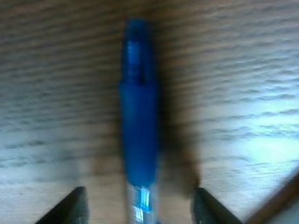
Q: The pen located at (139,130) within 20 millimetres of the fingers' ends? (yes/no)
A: no
